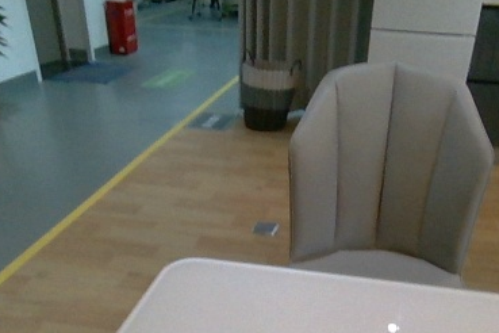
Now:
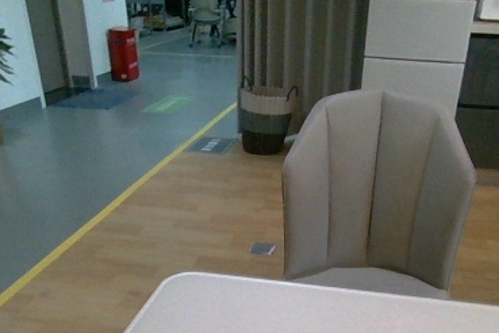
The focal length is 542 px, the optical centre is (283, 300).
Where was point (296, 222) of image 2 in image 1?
[303, 203]
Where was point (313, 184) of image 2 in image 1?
[320, 163]
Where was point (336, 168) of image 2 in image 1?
[345, 146]
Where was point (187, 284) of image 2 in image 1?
[189, 272]
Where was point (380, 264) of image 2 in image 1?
[390, 247]
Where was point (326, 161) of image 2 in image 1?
[335, 139]
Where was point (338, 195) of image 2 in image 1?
[347, 175]
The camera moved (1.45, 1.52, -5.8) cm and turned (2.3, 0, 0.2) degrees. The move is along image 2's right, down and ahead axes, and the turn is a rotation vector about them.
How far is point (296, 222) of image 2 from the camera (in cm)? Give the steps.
In image 1: (303, 203)
Lens distortion: small
Without the rotation = (303, 203) rotated by (-2.3, 0, -0.2) degrees = (303, 225)
Shift in x = 303 - 296 = 7 px, too small to triangulate
Estimated depth: about 141.8 cm
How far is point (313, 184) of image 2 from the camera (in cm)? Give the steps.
In image 1: (320, 163)
Lens distortion: small
Without the rotation = (320, 163) rotated by (-2.3, 0, -0.2) degrees = (319, 186)
Shift in x = 319 - 313 = 6 px, too small to triangulate
Estimated depth: about 140.6 cm
